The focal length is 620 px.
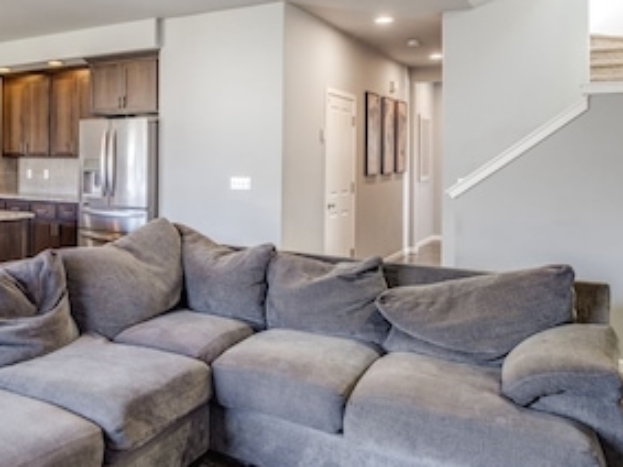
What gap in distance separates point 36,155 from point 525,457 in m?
6.18

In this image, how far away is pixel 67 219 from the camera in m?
6.16

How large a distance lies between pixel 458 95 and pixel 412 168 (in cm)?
352

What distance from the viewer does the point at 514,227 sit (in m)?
4.70

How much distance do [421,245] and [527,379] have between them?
718cm

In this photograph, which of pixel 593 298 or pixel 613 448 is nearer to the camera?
pixel 613 448

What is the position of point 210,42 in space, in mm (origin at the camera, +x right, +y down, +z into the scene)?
(-904, -1694, 5295)

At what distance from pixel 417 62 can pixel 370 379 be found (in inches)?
271

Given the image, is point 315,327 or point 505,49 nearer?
point 315,327

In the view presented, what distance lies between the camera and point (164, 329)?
294cm

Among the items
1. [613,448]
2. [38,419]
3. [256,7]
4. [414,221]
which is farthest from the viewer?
[414,221]

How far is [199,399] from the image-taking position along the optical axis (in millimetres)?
2620

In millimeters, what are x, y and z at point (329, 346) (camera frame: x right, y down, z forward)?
(46, 496, 2944)

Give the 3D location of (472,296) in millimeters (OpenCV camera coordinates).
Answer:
(652, 253, 2963)

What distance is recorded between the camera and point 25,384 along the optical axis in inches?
87.4

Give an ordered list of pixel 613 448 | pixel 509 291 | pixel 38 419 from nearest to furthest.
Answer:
pixel 38 419 → pixel 613 448 → pixel 509 291

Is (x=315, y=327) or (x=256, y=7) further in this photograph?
(x=256, y=7)

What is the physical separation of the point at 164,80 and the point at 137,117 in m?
0.47

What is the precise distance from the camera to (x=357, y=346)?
9.90 ft

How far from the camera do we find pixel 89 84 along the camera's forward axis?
19.9ft

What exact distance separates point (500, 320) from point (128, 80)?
13.9 ft

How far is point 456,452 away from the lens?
2365mm

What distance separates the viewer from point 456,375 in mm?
2717
